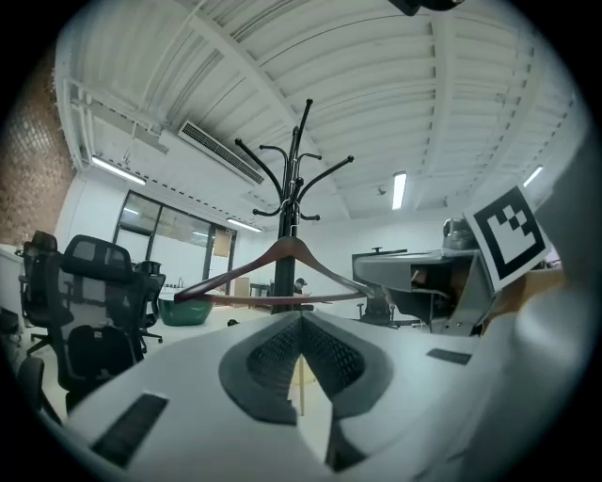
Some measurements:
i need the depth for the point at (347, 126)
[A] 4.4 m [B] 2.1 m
[B] 2.1 m
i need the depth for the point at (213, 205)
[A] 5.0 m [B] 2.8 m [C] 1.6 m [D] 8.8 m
[A] 5.0 m
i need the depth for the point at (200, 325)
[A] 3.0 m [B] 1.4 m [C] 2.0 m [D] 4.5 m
[A] 3.0 m
